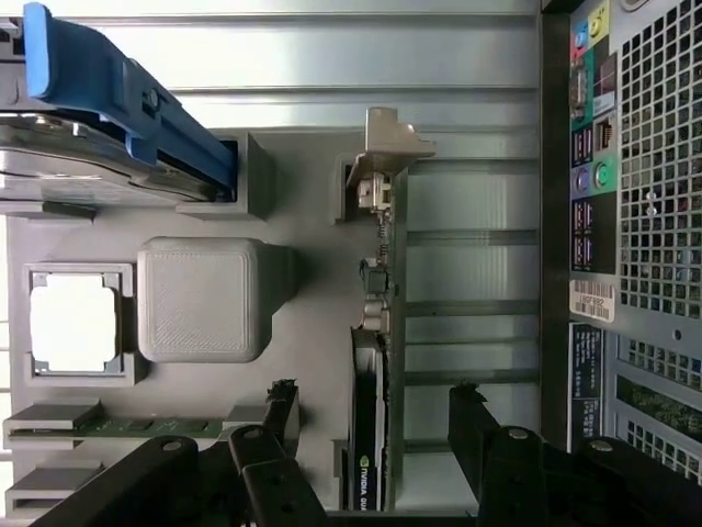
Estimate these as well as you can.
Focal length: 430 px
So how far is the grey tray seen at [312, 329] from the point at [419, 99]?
14.1 cm.
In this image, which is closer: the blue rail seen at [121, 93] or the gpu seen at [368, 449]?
The blue rail.
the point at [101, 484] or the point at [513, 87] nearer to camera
The point at [101, 484].
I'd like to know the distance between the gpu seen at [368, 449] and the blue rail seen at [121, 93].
14.2 cm.
